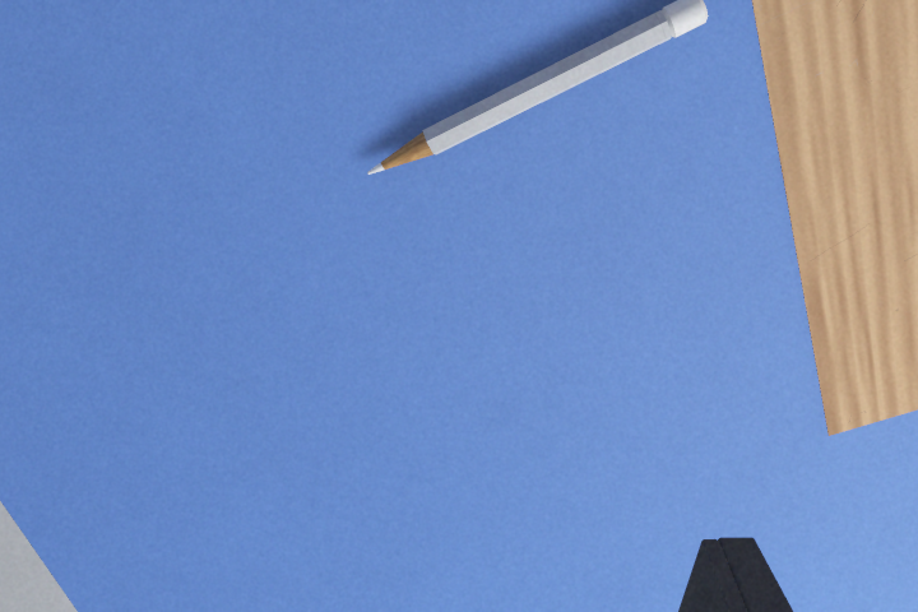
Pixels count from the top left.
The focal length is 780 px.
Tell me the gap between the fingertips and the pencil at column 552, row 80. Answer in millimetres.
156

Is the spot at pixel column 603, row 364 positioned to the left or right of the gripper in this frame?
right

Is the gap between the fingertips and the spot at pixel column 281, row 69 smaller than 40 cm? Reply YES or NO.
YES

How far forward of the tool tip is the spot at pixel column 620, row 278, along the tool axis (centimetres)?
15.5

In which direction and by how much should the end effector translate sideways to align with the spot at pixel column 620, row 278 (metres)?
0.081 to the right

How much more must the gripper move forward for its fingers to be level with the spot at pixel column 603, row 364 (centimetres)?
15.6

